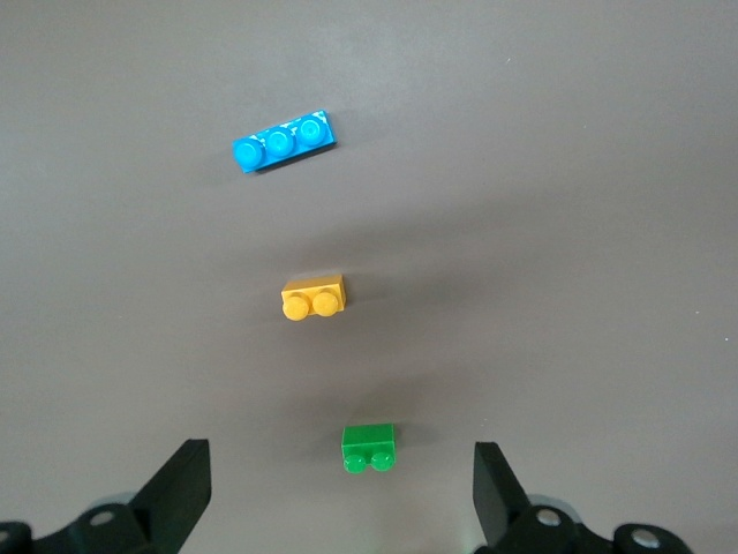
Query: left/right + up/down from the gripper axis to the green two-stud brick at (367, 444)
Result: Right: 3 mm; down: 163 mm
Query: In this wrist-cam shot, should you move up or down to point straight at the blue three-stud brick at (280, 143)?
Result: Up
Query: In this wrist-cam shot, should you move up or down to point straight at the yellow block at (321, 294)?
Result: Up
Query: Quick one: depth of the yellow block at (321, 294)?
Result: 463 mm
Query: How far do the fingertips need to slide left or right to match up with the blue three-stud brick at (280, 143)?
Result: Left: 76 mm
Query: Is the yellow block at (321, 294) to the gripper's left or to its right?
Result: Left
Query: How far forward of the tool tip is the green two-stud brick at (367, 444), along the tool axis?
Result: 354 mm
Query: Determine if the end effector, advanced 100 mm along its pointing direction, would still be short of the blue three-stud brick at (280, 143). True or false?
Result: True
